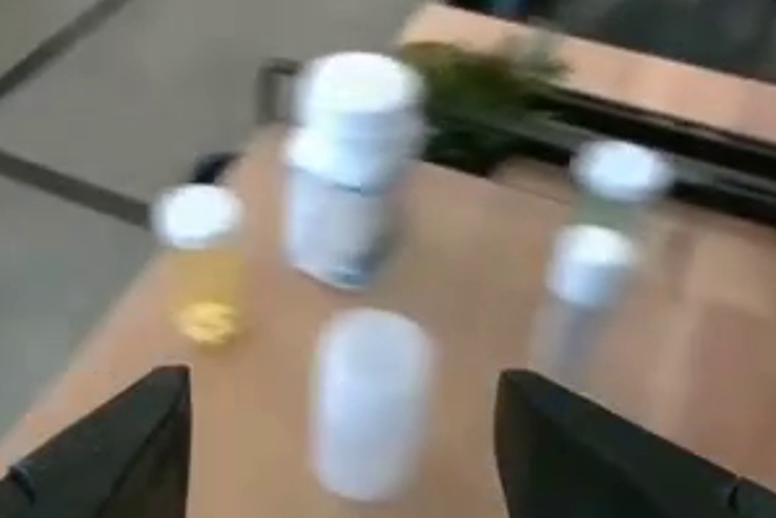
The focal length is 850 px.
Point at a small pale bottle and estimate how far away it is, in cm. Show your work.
Location: (199, 207)
Opposite edges: (165, 265), (241, 265)
Size in pixels = 241 − 165 = 76 px
Actual size ≈ 2.7 cm
Distance = focal length × actual size ÷ size in pixels = 850 × 2.7 ÷ 76 = 30.2 cm
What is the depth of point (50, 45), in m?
2.33
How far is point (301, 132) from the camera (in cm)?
31.6
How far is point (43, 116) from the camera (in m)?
2.07
